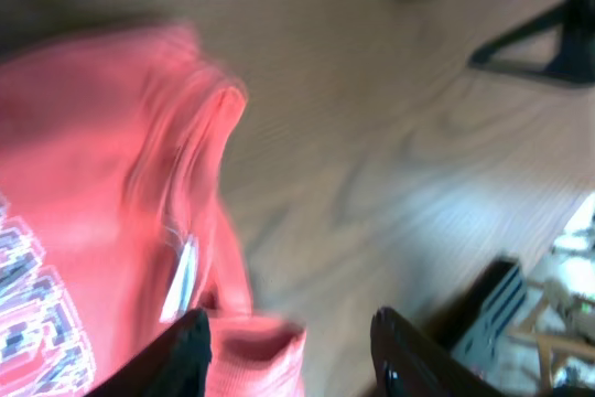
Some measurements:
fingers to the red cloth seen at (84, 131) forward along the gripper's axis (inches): 4.5
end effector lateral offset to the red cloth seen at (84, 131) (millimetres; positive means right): -109
